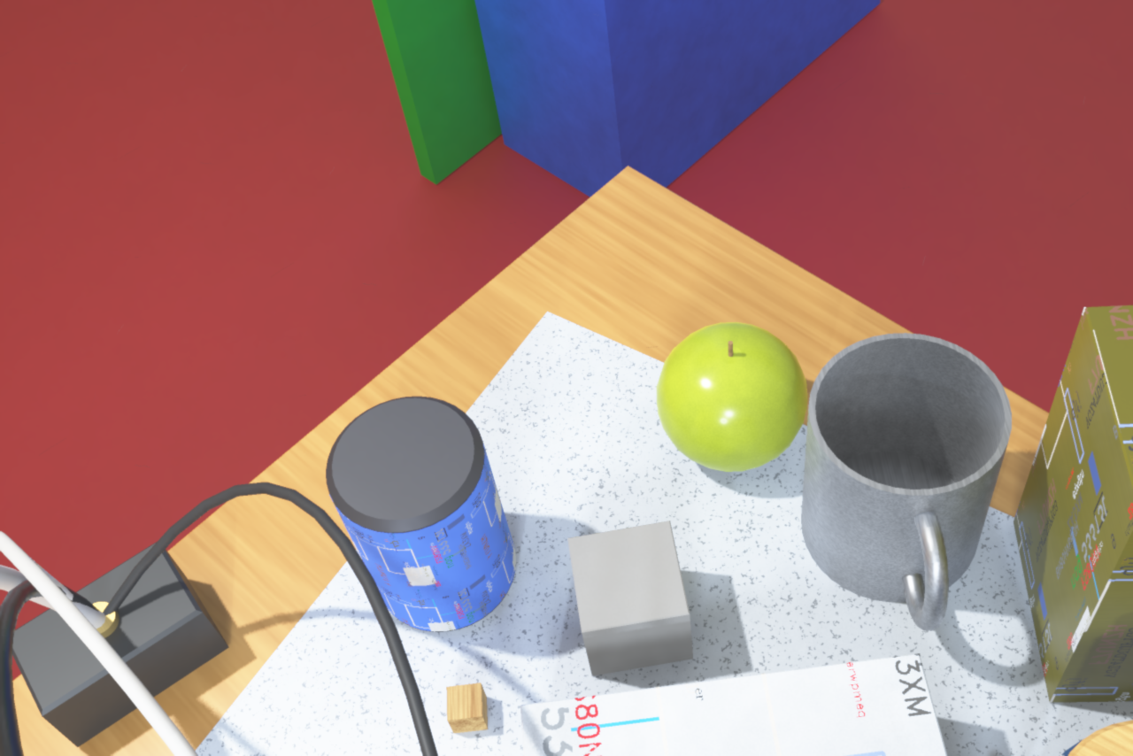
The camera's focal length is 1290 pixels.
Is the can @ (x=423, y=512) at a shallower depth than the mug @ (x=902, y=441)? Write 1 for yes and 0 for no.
1
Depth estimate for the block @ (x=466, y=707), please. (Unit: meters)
0.612 m
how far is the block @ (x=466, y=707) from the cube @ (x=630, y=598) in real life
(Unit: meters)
0.095 m
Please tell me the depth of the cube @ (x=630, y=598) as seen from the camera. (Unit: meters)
0.599 m
